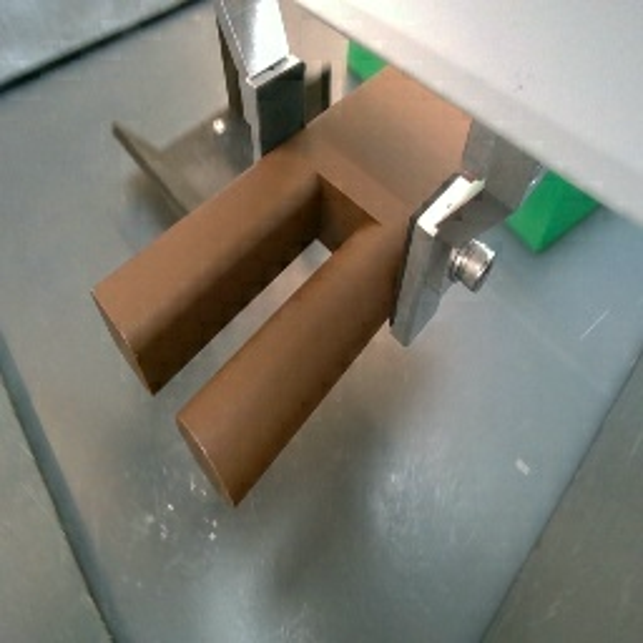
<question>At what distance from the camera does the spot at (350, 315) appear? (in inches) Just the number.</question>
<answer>4.9</answer>
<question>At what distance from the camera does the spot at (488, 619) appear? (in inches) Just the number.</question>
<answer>6.8</answer>
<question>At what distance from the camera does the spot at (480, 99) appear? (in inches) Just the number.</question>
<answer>2.6</answer>
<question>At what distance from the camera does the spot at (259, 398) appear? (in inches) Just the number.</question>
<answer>4.3</answer>
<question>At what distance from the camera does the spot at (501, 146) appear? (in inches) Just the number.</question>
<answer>3.8</answer>
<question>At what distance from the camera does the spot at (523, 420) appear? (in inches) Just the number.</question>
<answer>8.5</answer>
